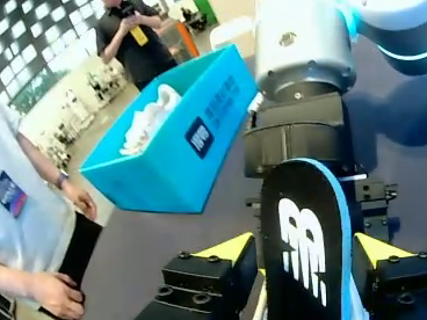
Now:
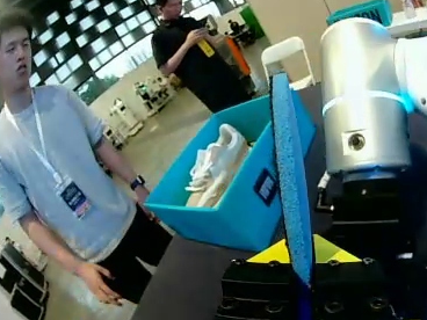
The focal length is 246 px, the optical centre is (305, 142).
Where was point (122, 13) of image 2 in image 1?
[77, 0]
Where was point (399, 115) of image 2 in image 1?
[339, 22]
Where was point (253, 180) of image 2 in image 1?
[184, 128]
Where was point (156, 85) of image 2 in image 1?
[107, 75]
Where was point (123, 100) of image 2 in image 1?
[75, 91]
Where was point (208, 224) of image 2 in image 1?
[136, 177]
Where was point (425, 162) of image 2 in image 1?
[374, 108]
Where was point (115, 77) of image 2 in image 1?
[68, 68]
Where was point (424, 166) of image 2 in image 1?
[372, 110]
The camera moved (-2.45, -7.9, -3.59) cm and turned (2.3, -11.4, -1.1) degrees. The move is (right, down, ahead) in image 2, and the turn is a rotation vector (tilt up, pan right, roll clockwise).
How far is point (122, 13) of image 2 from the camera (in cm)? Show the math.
Match in image 1: (77, 0)
Lens distortion: too large to triangulate
Depth ≈ 497.2 cm
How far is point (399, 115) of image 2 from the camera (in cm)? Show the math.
Match in image 1: (339, 22)
Lens distortion: too large to triangulate
Depth ≈ 24.3 cm
